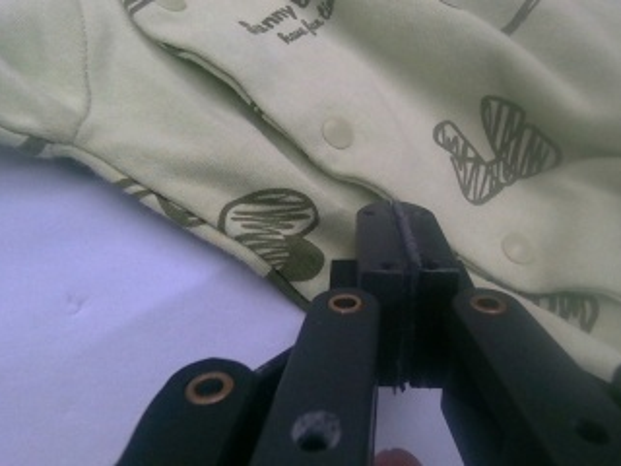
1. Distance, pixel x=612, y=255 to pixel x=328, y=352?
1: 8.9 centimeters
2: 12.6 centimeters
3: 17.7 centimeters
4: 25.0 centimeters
1
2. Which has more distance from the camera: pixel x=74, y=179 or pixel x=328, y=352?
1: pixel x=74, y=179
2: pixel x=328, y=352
1
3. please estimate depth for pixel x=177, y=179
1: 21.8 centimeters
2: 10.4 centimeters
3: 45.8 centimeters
2
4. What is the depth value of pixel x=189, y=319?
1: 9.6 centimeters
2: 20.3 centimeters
1
